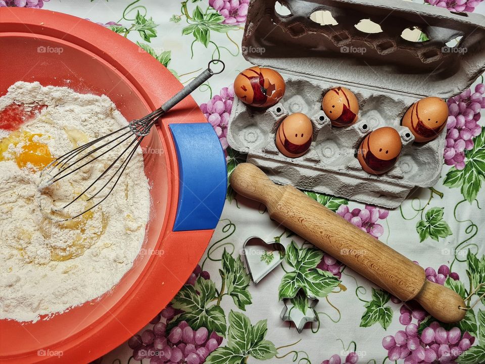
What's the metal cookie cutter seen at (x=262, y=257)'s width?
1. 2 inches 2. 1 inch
1
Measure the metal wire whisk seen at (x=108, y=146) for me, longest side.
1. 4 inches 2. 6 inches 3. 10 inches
3
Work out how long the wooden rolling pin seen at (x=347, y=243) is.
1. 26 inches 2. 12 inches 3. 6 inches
2
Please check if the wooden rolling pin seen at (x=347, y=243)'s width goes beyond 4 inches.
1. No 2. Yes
1
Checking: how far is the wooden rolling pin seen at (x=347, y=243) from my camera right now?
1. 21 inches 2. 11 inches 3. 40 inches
1
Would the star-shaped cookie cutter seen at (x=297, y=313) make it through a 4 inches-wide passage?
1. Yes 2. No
1
